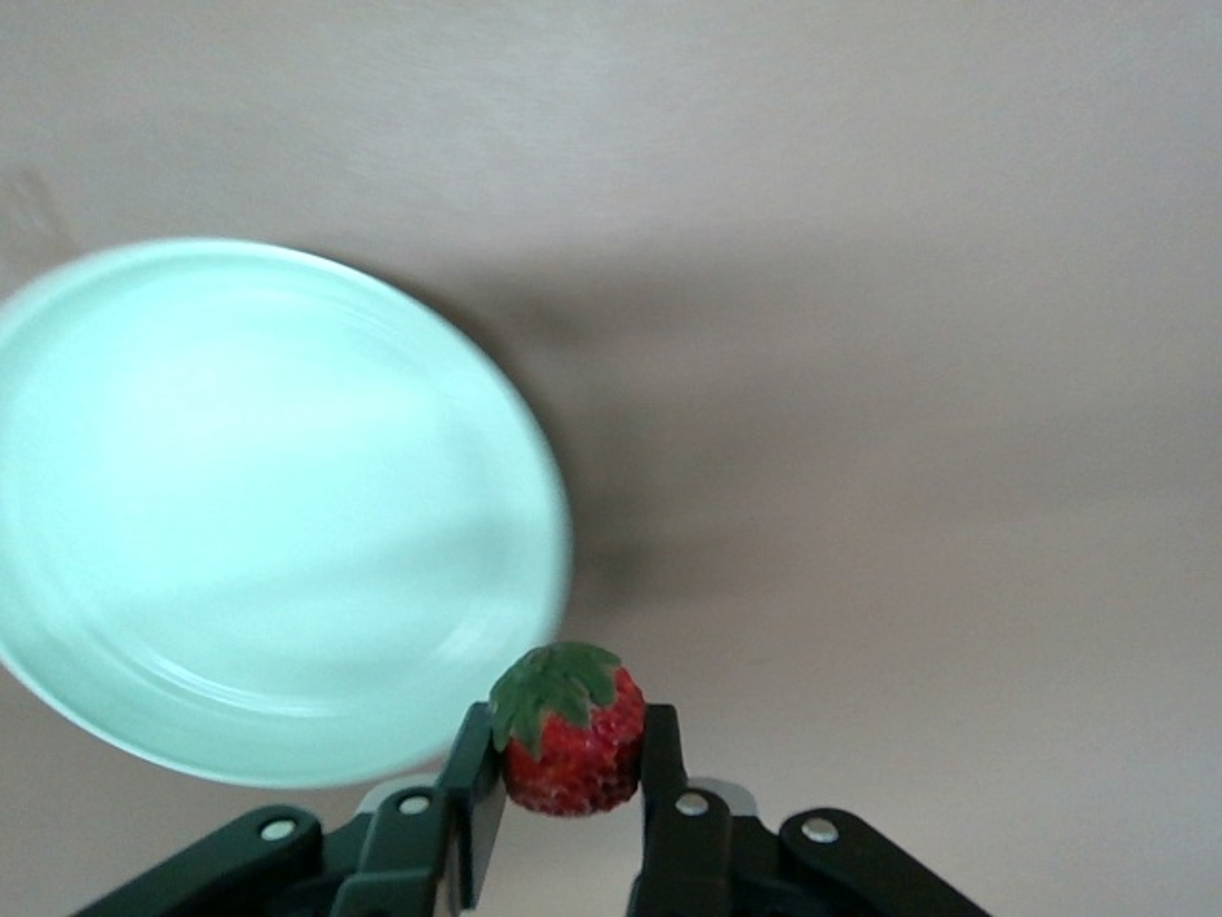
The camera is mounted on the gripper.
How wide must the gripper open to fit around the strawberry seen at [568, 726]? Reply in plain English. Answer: The span of the strawberry seen at [568, 726] from edge to edge is 0.028 m.
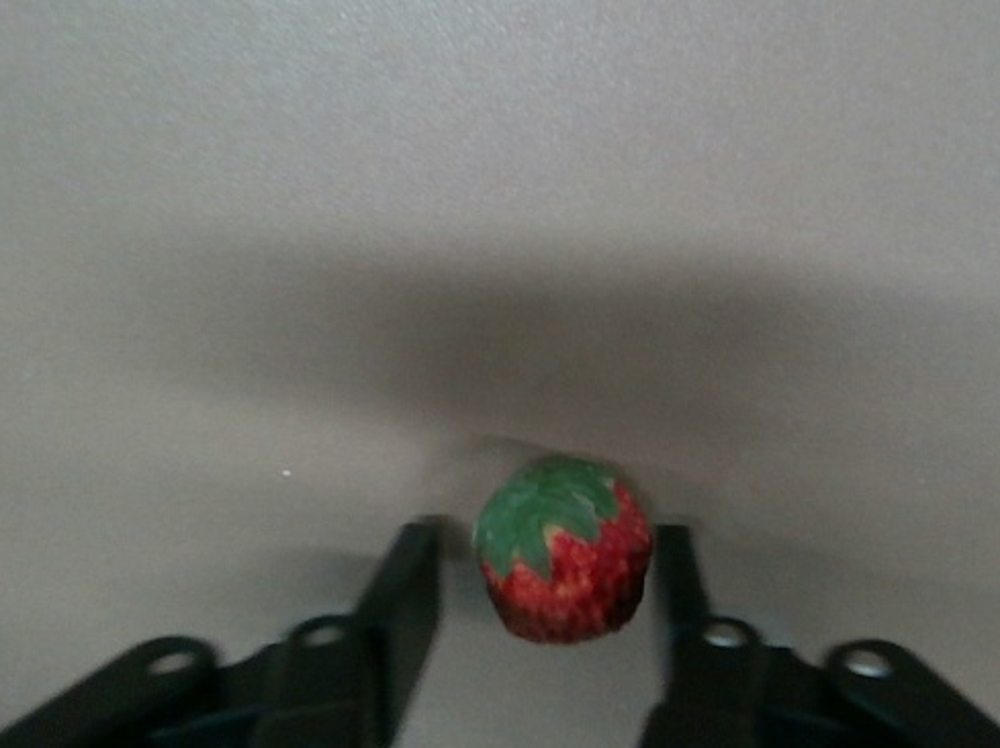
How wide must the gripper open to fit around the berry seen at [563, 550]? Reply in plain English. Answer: The span of the berry seen at [563, 550] from edge to edge is 0.030 m.
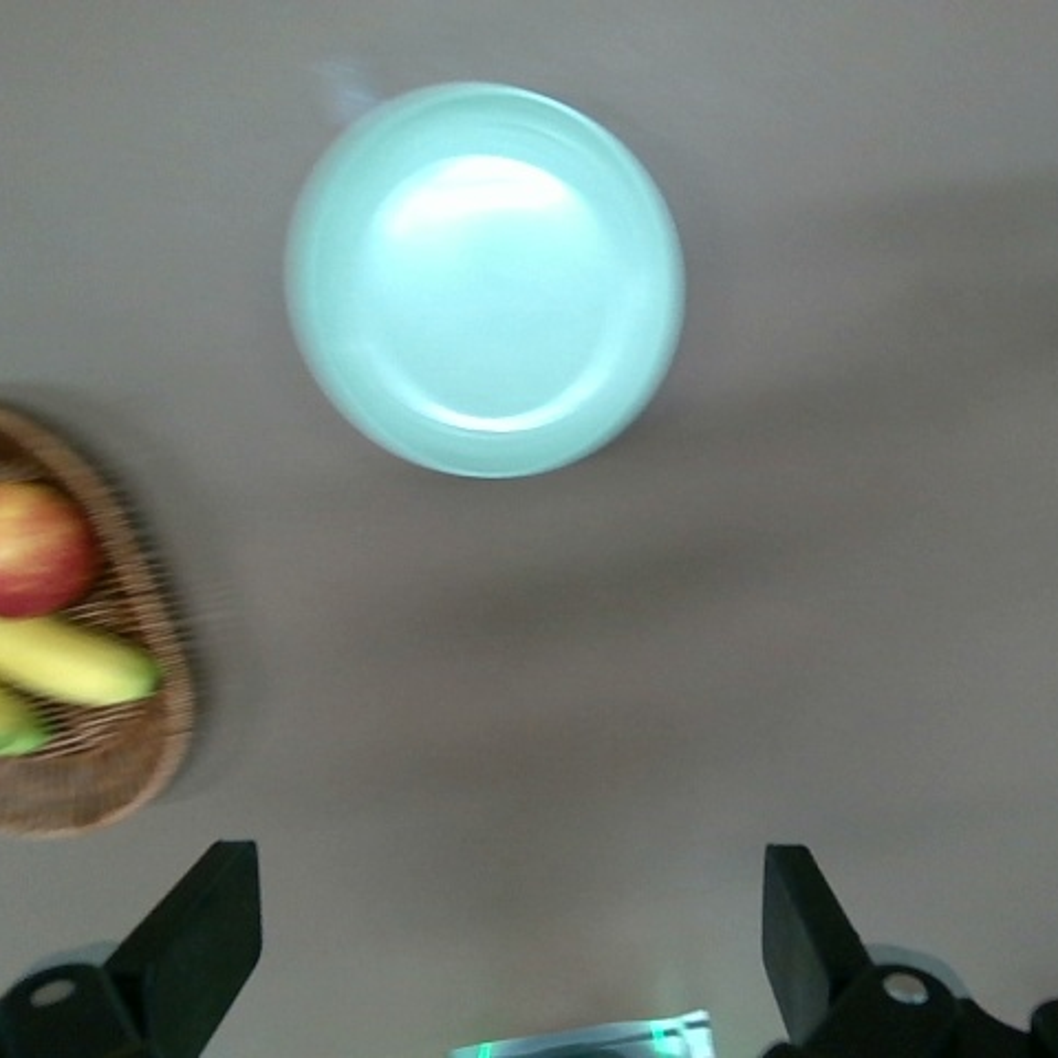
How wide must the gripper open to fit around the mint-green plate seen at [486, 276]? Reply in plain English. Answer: The span of the mint-green plate seen at [486, 276] from edge to edge is 0.209 m.
